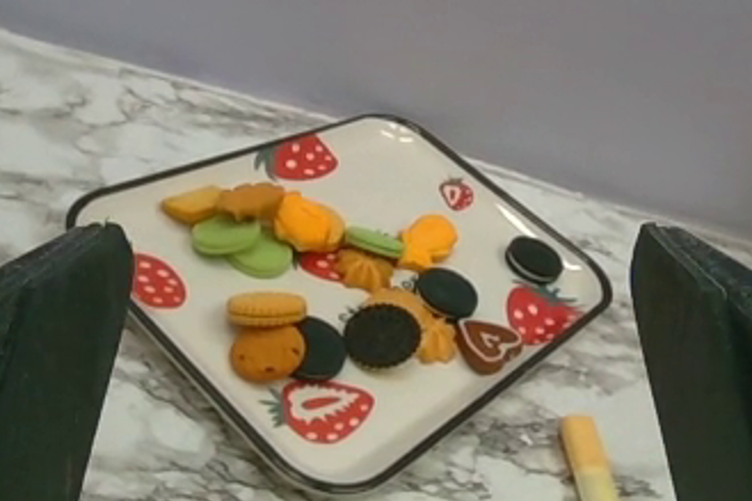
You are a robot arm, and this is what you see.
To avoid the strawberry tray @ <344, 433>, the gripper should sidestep right.
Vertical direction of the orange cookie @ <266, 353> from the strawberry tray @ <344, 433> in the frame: up
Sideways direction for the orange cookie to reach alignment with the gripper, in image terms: right.
